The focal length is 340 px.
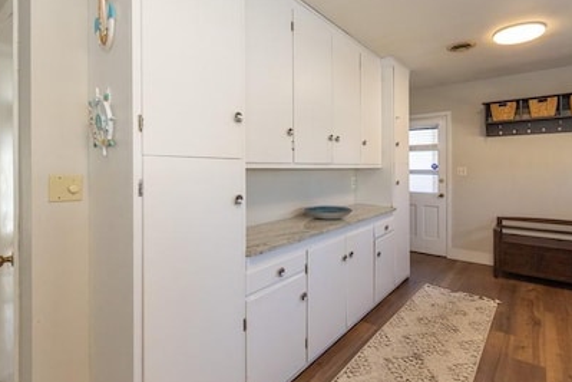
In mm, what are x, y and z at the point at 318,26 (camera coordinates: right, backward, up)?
(232, -2416, 1186)

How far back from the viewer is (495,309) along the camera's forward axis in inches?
120

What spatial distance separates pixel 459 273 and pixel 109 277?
12.8 feet

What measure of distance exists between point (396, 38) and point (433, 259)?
303 cm

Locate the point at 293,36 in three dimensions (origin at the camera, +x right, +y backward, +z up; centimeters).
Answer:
(4, -217, 100)

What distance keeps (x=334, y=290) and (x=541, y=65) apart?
3.49 metres

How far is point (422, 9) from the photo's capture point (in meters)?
2.38

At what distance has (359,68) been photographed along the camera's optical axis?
2.96m

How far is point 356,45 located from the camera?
2.90 m

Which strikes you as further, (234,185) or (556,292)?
(556,292)

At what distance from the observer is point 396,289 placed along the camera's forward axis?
3531 mm

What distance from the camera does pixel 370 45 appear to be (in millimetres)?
3033

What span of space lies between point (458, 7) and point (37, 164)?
8.77 feet

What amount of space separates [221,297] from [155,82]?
927 millimetres

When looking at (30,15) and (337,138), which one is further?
(337,138)

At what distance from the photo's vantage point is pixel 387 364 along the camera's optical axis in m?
2.23

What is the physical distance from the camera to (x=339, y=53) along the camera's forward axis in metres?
2.67

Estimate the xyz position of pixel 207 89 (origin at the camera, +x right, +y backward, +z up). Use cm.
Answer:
(-33, -141, 43)

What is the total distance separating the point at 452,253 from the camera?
4.65 meters

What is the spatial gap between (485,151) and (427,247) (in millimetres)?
1493

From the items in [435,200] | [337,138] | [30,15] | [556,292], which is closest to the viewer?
[30,15]

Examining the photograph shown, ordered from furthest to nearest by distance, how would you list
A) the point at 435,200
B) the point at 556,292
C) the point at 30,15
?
the point at 435,200
the point at 556,292
the point at 30,15

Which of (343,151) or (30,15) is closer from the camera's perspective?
(30,15)
